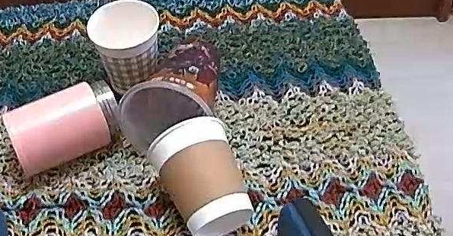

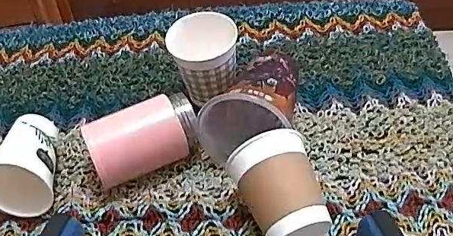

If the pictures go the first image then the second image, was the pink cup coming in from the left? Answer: Yes.
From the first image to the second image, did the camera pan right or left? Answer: Left.
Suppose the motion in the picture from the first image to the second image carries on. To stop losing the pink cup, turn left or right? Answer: Right.
